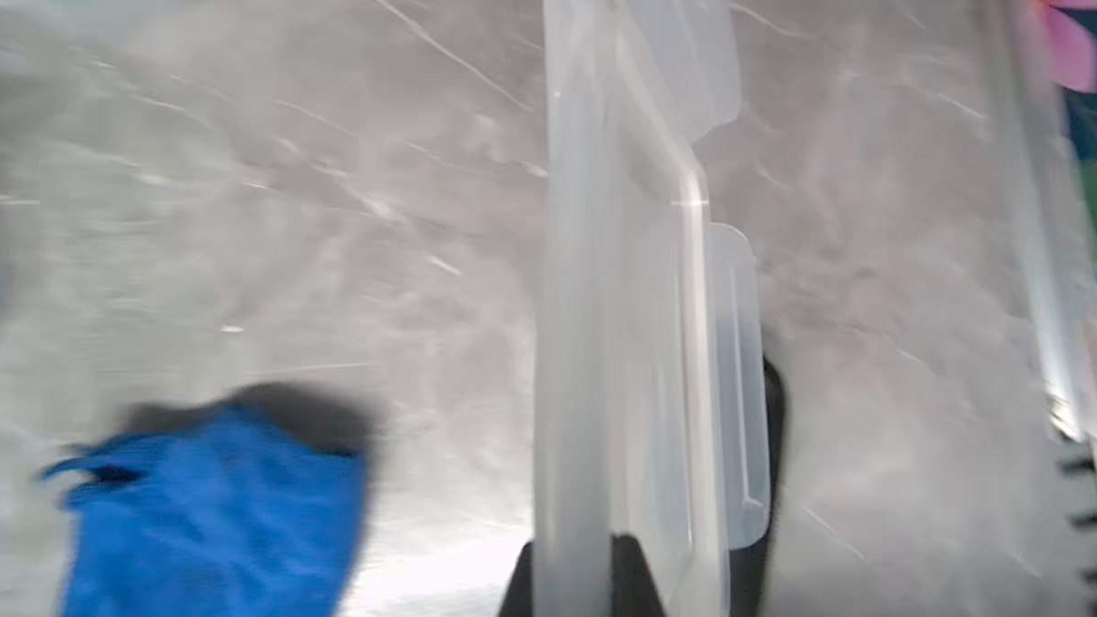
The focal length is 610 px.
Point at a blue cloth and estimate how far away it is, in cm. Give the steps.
Pixel: (221, 517)
Edges: (76, 556), (341, 591)
Apparent size = √((341 − 76)² + (591 − 556)²) = 267 px
Actual size ≈ 13.4 cm
Depth = focal length × actual size ÷ apparent size = 610 × 13.4 ÷ 267 = 30.6 cm
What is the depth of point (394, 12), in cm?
35.4
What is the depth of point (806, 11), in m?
0.358
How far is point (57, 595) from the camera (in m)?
0.330
